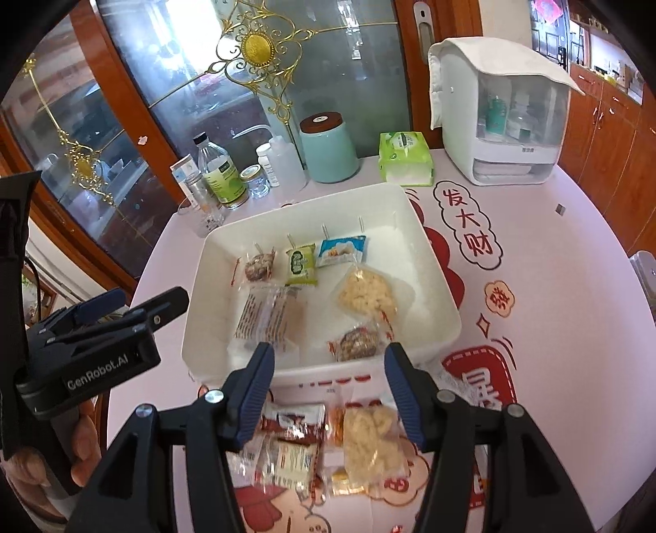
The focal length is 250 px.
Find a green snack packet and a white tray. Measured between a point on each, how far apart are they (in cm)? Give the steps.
Green snack packet: pixel (301, 272), depth ~ 37.4 cm
White tray: pixel (399, 250), depth ~ 37.5 cm
Offset in the image plane ~ 15.4 cm
Depth offset = 37.5 - 37.4 = 0.1 cm
Straight-line distance = sqrt(offset in the image plane**2 + depth offset**2) = sqrt(15.4**2 + 0.1**2) = 15.4 cm
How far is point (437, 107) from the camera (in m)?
0.391
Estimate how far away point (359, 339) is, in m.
0.281
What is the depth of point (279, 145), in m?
0.446
